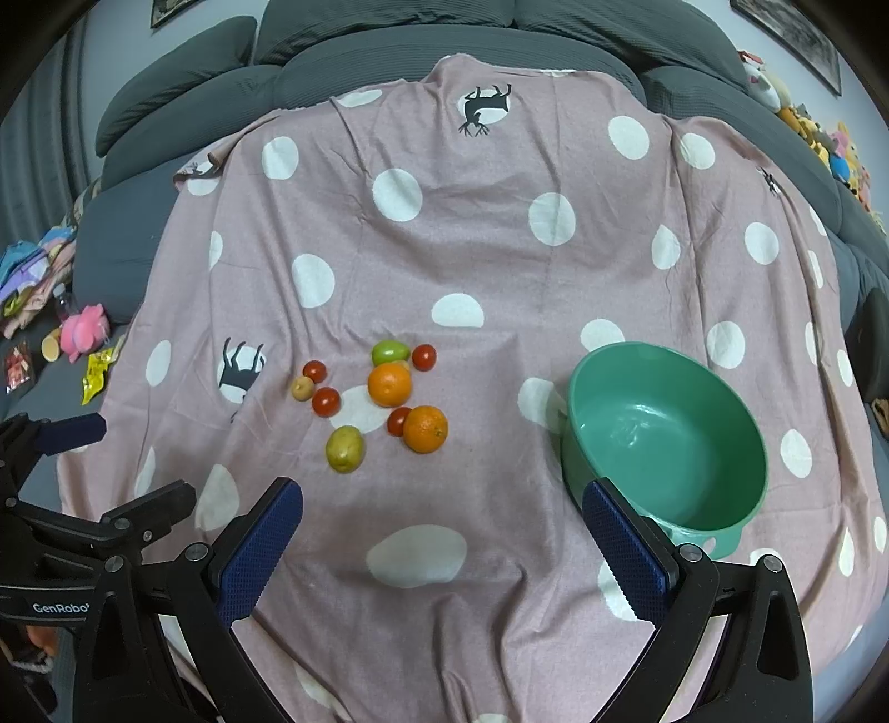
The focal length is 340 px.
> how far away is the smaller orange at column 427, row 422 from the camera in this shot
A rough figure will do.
about 29 centimeters
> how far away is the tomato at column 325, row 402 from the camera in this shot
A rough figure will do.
about 33 centimeters
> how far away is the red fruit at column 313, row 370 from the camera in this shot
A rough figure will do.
about 37 centimeters
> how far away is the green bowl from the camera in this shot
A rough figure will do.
about 32 centimeters
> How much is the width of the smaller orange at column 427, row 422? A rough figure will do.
about 4 centimeters
